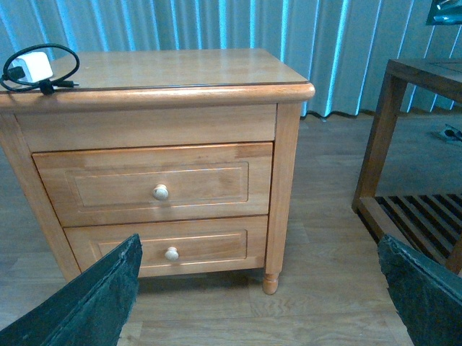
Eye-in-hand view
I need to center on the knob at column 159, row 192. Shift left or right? Left.
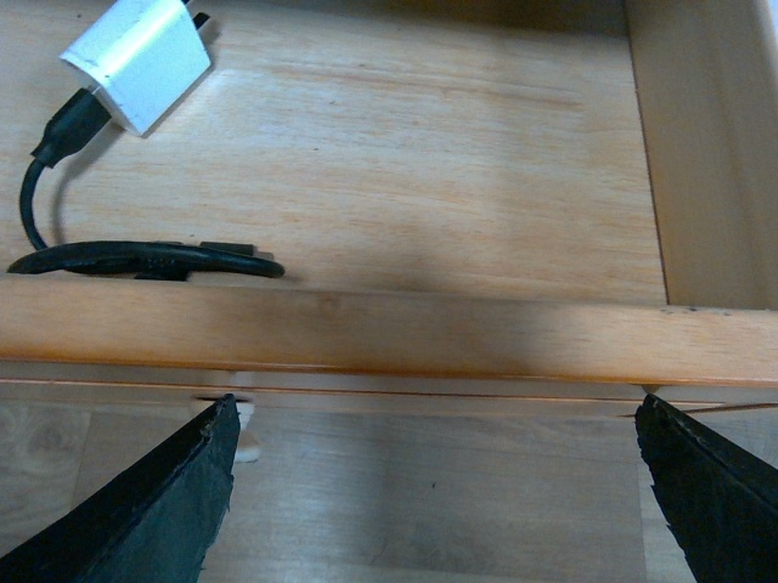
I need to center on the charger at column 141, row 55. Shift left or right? Left.
